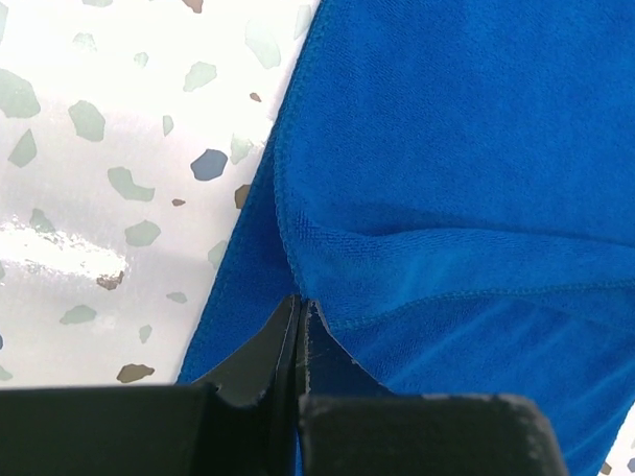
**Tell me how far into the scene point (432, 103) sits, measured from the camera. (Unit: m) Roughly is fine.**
0.19 meters

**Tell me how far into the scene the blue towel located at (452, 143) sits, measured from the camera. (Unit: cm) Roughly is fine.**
20 centimeters

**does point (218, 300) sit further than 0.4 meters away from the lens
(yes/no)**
no

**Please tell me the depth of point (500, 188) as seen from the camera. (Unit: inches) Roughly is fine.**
8 inches

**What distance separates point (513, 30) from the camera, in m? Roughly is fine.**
0.19 meters

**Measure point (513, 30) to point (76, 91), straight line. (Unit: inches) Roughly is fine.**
8 inches

